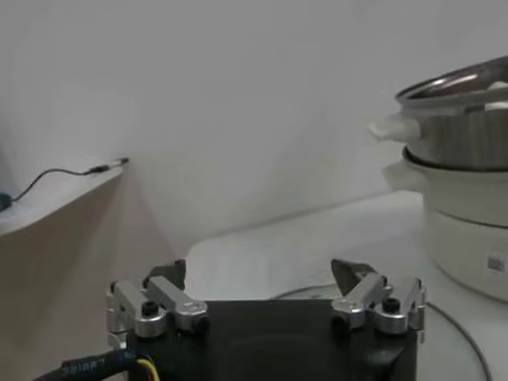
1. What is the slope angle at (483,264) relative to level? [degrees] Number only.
87
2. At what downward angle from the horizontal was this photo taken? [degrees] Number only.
15
